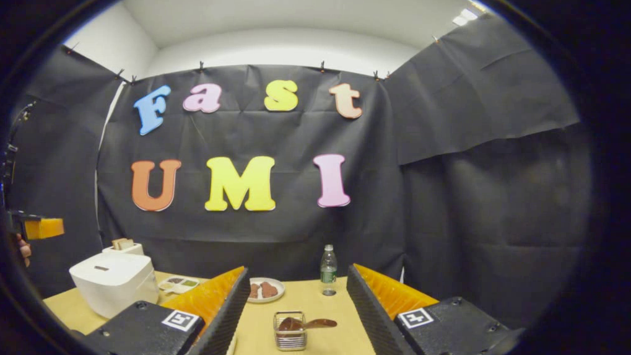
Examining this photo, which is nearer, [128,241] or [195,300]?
[195,300]

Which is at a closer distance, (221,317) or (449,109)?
(221,317)

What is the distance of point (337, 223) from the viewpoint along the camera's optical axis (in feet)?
3.289

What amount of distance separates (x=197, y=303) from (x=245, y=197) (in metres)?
0.907

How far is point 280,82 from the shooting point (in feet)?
3.696

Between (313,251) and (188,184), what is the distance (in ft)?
2.463

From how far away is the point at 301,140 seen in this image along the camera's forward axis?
107.1cm

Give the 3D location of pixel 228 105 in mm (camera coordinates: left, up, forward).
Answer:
(494, 492, 1009)

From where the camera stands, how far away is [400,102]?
1146 millimetres

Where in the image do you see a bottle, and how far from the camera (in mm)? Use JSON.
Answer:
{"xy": [328, 270], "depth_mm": 662}

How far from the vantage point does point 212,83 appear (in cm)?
100.2

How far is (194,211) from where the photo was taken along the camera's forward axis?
2.729 feet

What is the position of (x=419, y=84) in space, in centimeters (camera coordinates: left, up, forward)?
(-66.0, 66.0, 98.1)

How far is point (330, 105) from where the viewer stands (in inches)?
45.64

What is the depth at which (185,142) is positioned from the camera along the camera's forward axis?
2.917 ft

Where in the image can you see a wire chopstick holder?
[290, 334]

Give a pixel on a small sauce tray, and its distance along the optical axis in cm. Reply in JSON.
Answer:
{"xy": [177, 283], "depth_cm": 55.7}

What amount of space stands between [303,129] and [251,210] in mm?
578

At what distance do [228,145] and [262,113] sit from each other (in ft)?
0.956

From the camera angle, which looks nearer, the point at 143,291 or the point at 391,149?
the point at 143,291
